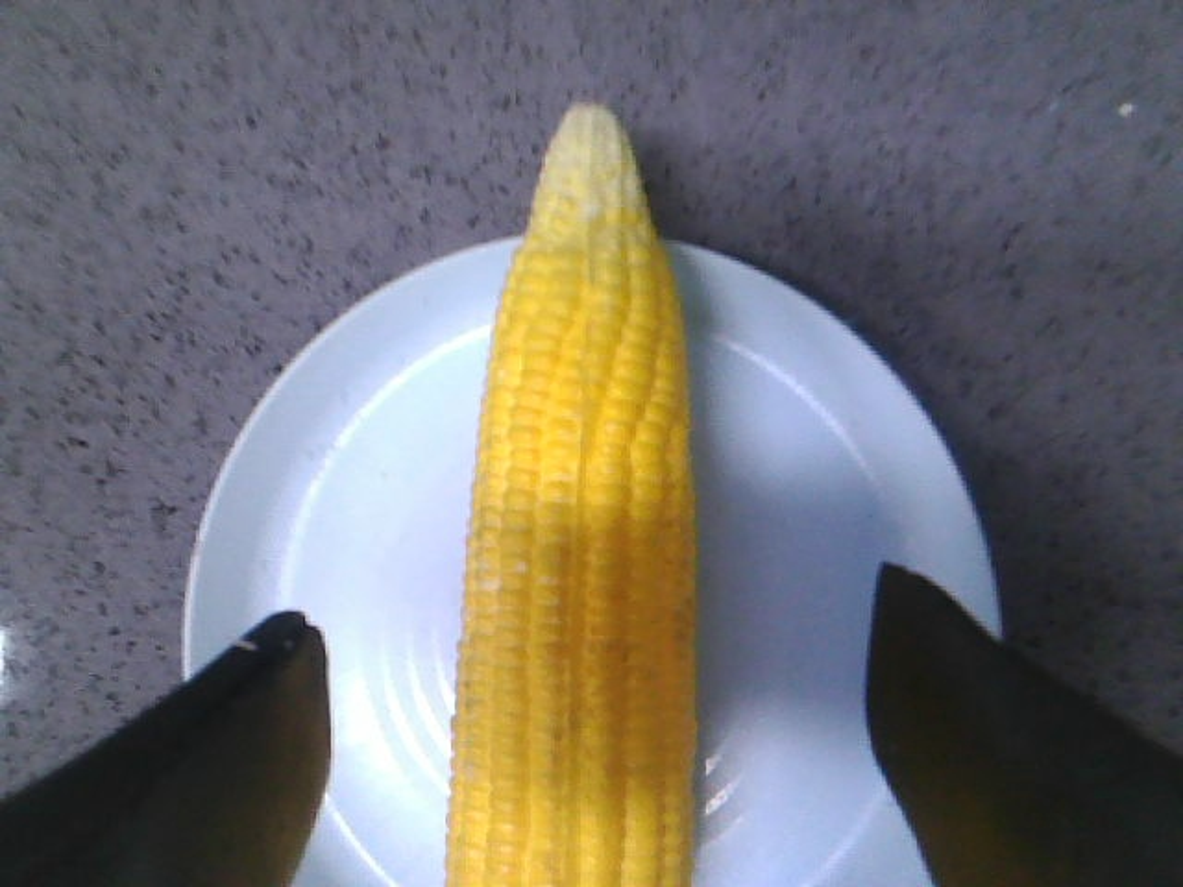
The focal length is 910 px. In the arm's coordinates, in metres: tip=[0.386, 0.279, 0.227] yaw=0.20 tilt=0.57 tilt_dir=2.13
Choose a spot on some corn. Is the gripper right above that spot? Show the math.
Corn: pixel (573, 729)
Going straight down, the gripper lands at: (680, 638)
Offset right in the image ≈ -0.019 m
Offset up in the image ≈ -0.015 m
Image right, in the arm's axes = (cos(yaw), sin(yaw)) = (cos(0.20), sin(0.20)) = (0.980, 0.199)
Image up, in the arm's axes = (-sin(yaw), cos(yaw)) = (-0.199, 0.980)
Move = offset right × image right + offset up × image up = -0.019 × (0.980, 0.199) + (-0.015) × (-0.199, 0.980) = (-0.016, -0.018) m
Target = tip + move = (0.386, 0.279) + (-0.016, -0.018) = (0.370, 0.261) m
Distance to move = √((-0.016)² + (-0.018)²) = 0.024 m
Lined up (within 0.02 m)? 0.024 ≥ 0.02, so no
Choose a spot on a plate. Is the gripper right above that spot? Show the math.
Plate: pixel (335, 522)
Going straight down, the gripper lands at: (680, 638)
Offset right in the image ≈ -0.091 m
Offset up in the image ≈ 0.028 m
Image right, in the arm's axes = (cos(yaw), sin(yaw)) = (cos(0.20), sin(0.20)) = (0.980, 0.199)
Image up, in the arm's axes = (-sin(yaw), cos(yaw)) = (-0.199, 0.980)
Move = offset right × image right + offset up × image up = -0.091 × (0.980, 0.199) + 0.028 × (-0.199, 0.980) = (-0.095, 0.009) m
Target = tip + move = (0.386, 0.279) + (-0.095, 0.009) = (0.291, 0.288) m
Distance to move = √((-0.095)² + 0.009²) = 0.095 m
Lined up (within 0.02 m)? 0.095 ≥ 0.02, so no
